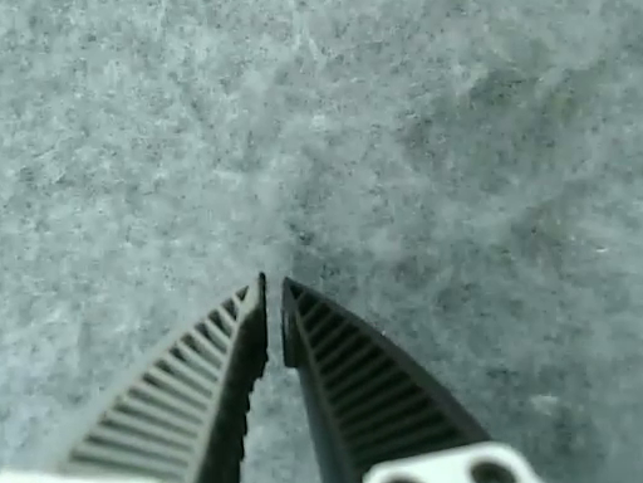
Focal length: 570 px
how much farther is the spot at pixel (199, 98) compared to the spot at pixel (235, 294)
Depth difference is 4.1 cm.

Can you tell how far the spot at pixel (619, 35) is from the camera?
About 16.7 cm from the camera.

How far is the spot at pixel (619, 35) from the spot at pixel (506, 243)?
The distance is about 7.4 cm.

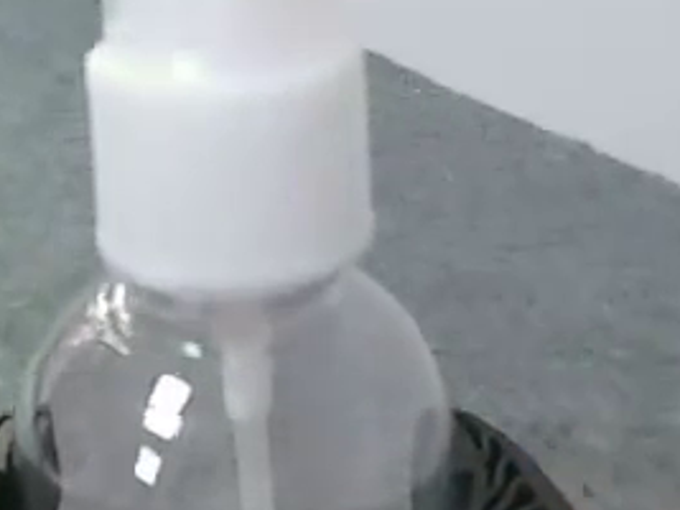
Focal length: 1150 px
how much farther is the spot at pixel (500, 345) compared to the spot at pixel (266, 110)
Depth difference is 34.9 cm.

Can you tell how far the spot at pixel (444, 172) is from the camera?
About 50.7 cm from the camera.

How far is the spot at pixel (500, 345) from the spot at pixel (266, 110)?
The distance is about 35.8 cm.

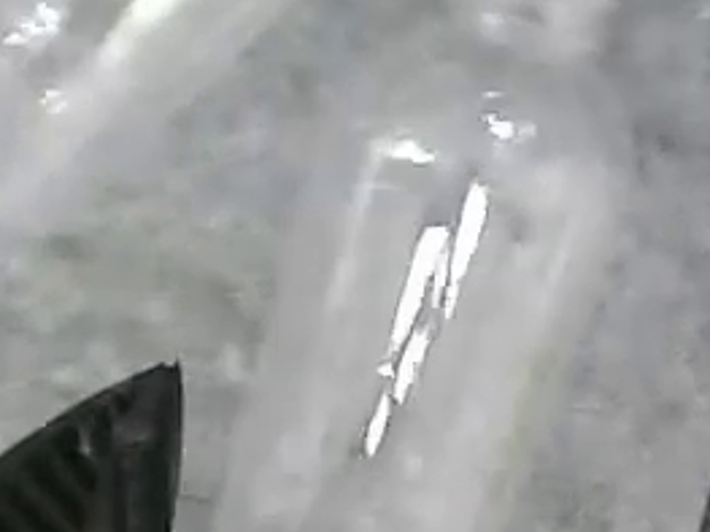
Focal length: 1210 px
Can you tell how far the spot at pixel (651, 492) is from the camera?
About 20.7 cm from the camera.

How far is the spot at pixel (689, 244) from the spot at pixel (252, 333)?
The distance is about 6.8 cm.

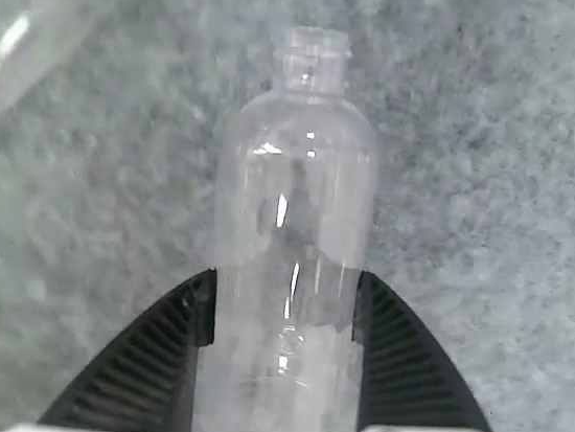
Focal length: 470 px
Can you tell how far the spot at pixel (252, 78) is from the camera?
About 13.1 cm from the camera.

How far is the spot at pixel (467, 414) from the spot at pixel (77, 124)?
The distance is about 11.5 cm.

